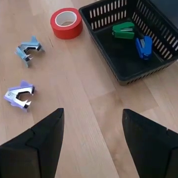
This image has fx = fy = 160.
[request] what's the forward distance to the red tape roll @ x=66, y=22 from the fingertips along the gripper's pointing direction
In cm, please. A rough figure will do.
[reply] 26 cm
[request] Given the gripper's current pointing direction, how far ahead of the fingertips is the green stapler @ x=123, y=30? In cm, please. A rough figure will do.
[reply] 21 cm
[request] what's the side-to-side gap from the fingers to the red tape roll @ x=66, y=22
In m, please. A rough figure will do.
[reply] 0.04 m to the left
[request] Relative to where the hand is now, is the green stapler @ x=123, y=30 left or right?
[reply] right
